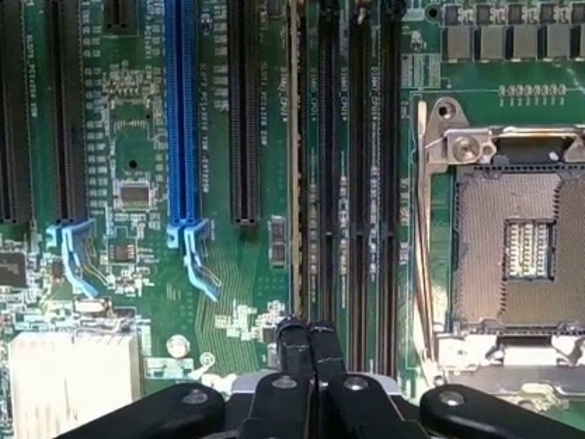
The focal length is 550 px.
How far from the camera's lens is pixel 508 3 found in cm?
17.9

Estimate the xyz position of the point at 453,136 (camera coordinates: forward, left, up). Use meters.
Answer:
(0.183, -0.053, 0.027)

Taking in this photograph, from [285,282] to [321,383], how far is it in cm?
7.5

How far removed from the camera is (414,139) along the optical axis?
0.610 feet

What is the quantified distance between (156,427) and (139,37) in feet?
0.440

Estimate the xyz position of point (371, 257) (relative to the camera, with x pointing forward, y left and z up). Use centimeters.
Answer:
(19.1, -2.6, -1.3)

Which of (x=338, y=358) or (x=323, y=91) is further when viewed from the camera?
(x=323, y=91)

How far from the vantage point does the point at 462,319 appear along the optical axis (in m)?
0.195

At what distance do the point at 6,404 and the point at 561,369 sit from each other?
19.9 cm

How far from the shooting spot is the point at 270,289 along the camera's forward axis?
196 mm

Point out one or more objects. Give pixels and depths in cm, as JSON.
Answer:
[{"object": "ram", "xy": [296, 146], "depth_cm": 18.3}, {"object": "empty processor socket", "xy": [529, 248], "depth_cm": 19.2}]

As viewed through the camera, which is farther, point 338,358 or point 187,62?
point 187,62

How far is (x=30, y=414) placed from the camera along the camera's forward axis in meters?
0.195

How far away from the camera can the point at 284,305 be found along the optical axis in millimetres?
197

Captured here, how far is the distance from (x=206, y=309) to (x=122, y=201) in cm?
4.8

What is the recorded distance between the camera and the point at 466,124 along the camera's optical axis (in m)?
0.185

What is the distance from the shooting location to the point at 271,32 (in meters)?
0.181

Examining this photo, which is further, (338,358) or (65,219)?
(65,219)
